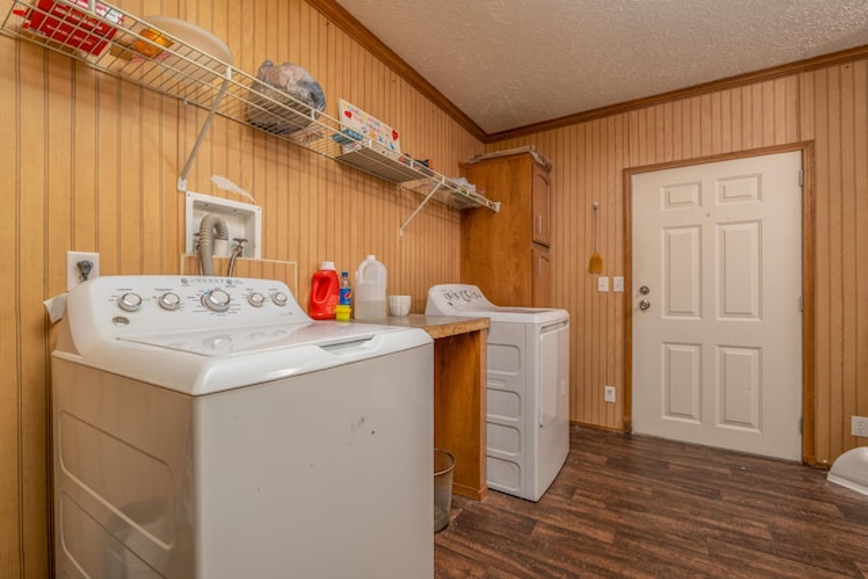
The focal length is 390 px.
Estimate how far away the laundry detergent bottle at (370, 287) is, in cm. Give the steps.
Edge pixels: (370, 254), (370, 321)
True span ≈ 30.1 cm
Apparent span = 321 - 254 = 67 px
Depth = focal length · true span / apparent span = 390 · 30.1 / 67 = 175.2 cm
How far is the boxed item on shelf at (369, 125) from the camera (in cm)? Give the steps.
Edge pixels: (339, 111), (400, 147)
True span ≈ 36.2 cm
Apparent span = √((400 - 339)² + (147 - 111)²) = 71 px
Depth = focal length · true span / apparent span = 390 · 36.2 / 71 = 198.8 cm
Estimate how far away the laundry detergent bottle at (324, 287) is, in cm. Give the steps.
Edge pixels: (328, 261), (321, 320)
True span ≈ 25.6 cm
Apparent span = √((328 - 321)² + (320 - 261)²) = 59 px
Depth = focal length · true span / apparent span = 390 · 25.6 / 59 = 169.2 cm
